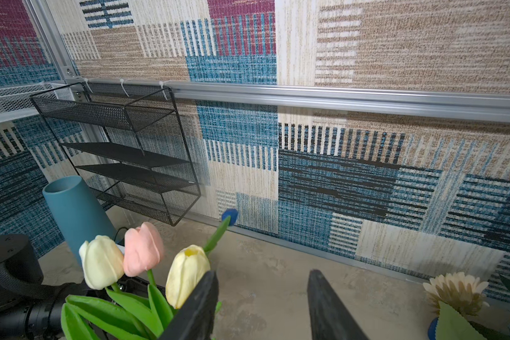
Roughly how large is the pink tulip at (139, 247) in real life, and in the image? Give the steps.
Actual size ≈ 4.1 cm
Edges: (130, 228), (149, 269)
Size in pixels = √((149 − 130)² + (269 − 228)²) = 45 px
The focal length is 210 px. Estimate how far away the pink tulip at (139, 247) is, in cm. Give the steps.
Depth = focal length × actual size / size in pixels = 210 × 4.1 / 45 = 19.1 cm
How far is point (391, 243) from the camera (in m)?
0.493
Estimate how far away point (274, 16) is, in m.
0.367
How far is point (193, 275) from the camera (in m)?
0.162
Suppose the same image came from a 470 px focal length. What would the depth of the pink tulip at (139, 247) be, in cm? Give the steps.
Depth = focal length × actual size / size in pixels = 470 × 4.1 / 45 = 42.8 cm
